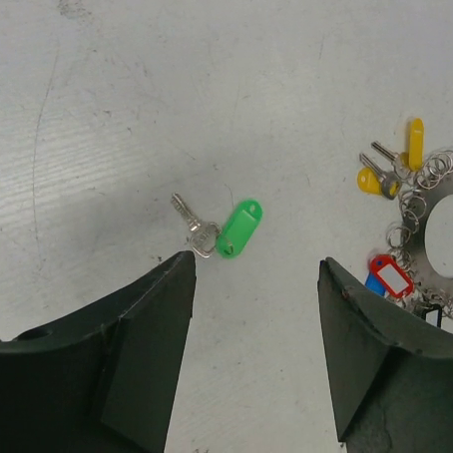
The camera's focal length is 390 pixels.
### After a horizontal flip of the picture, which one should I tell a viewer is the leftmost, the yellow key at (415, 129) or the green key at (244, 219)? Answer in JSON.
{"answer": "the yellow key"}

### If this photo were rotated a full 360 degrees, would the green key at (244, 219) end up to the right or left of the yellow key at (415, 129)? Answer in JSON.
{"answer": "left"}

